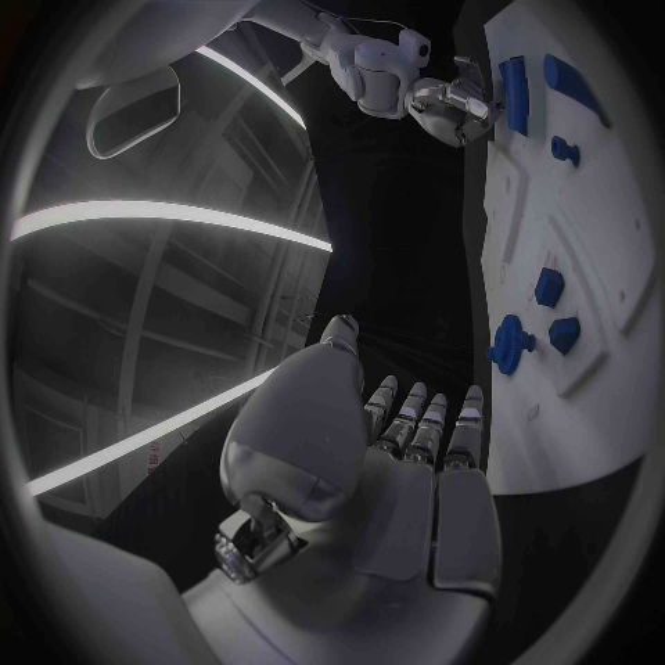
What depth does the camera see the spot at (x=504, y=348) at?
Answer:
6.3 inches.
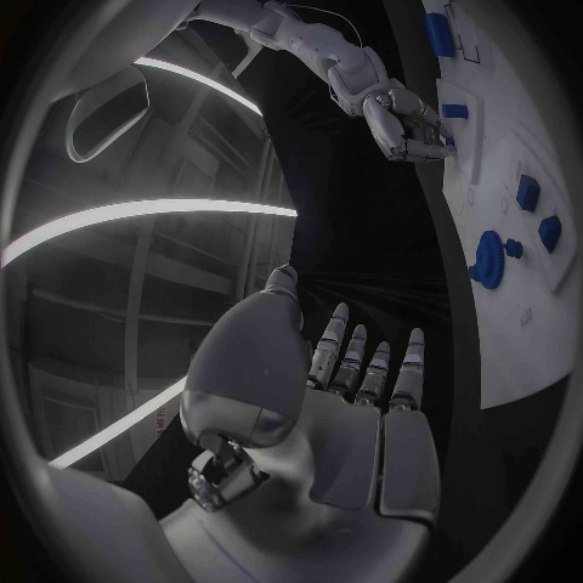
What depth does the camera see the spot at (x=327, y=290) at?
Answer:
54.2 inches.
